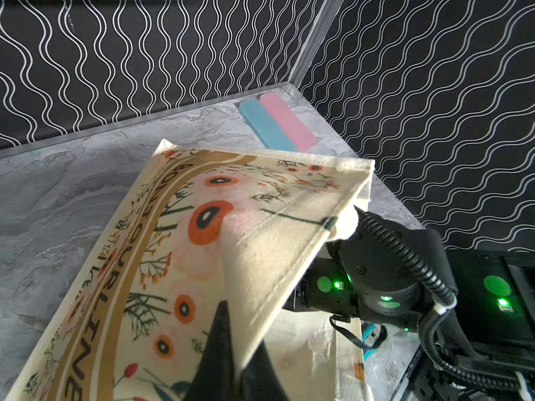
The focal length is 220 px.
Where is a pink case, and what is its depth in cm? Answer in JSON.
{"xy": [289, 121], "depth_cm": 66.6}
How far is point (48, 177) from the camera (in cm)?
41.9
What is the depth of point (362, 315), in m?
0.197
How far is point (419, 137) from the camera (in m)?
0.588
